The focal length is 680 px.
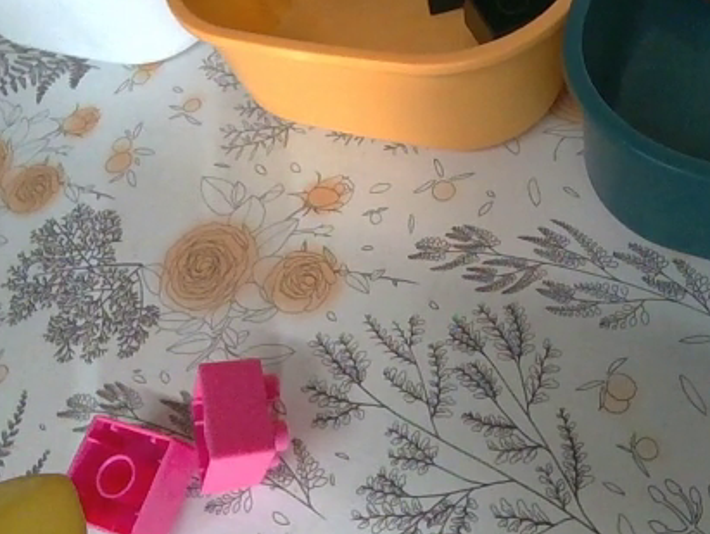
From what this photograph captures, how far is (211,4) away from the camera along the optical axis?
0.279m

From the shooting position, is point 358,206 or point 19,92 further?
point 19,92

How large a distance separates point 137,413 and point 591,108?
0.614 ft

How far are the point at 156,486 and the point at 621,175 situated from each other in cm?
16.8

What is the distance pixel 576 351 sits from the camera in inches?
8.65

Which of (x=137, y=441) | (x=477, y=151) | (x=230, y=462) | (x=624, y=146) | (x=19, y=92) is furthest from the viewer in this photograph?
(x=19, y=92)

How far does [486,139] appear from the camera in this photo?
253 millimetres

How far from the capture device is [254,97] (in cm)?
28.4

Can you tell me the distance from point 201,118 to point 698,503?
0.252 meters

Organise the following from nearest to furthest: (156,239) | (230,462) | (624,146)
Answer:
1. (624,146)
2. (230,462)
3. (156,239)

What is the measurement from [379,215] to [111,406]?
0.401 ft

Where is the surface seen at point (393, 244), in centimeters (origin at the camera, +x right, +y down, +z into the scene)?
(1.5, -0.9, 25.7)

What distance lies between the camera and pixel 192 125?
31.4 cm

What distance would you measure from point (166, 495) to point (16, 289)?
0.422ft

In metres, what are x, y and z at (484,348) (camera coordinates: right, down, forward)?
(0.044, 0.028, 0.229)

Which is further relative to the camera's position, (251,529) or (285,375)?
(285,375)

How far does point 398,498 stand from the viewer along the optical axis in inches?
8.40

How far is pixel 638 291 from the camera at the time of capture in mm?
223

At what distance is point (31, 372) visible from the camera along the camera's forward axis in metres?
0.272

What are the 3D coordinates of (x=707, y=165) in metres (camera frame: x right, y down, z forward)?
(0.089, -0.026, 0.162)

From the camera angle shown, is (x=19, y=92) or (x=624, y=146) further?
(x=19, y=92)

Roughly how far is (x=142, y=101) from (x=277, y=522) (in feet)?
0.688

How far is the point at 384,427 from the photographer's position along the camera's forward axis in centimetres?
22.5
